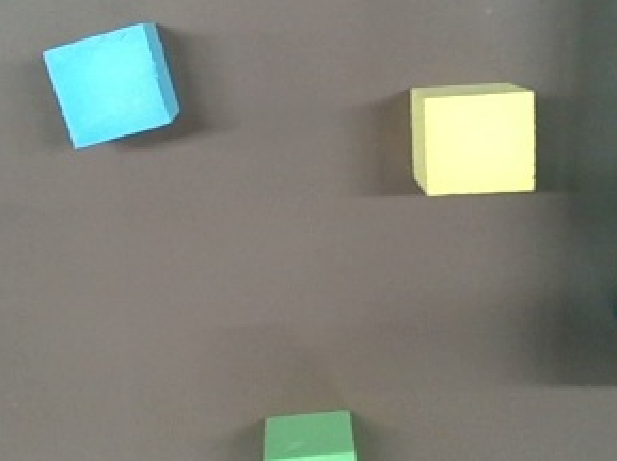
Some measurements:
Input: Give me the width of the blue block at x=112, y=82, please. Reply in plain English.
Output: 6.7 cm wide.
Input: Quick one: depth of the blue block at x=112, y=82? Reply in plain English.
Output: Maybe 48.5 cm.
